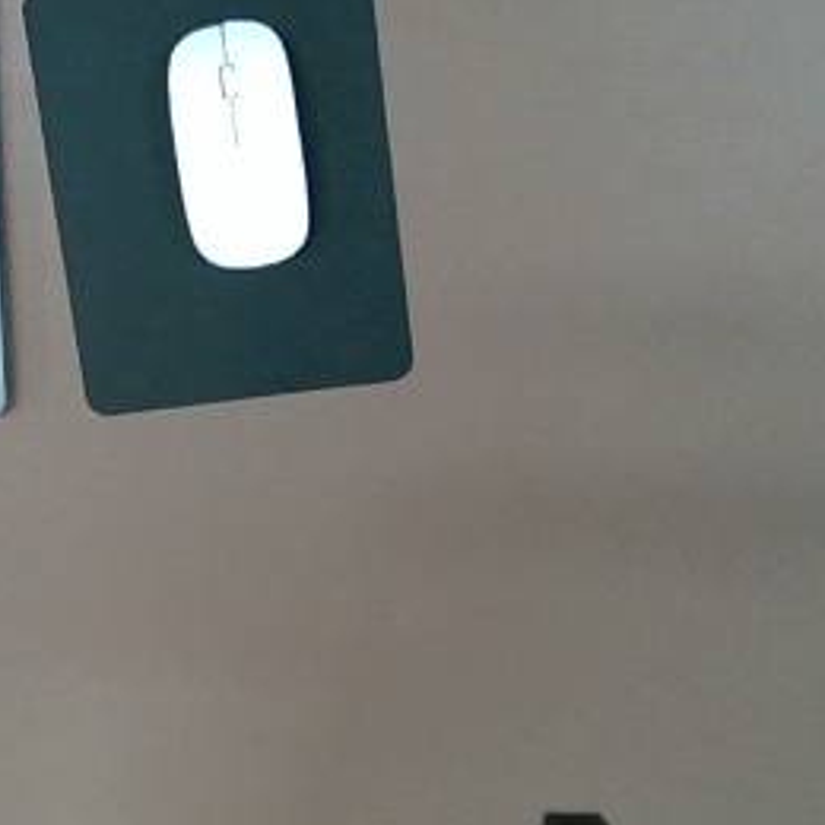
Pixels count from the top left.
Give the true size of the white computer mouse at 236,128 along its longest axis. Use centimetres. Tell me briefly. Estimated 11.2 cm.
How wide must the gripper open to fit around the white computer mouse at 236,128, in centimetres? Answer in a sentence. It measures about 5.9 cm.
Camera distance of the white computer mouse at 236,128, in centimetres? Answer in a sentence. It's 57.1 cm away.
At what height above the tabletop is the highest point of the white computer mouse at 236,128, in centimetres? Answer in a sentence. Its top is 1.6 cm up.
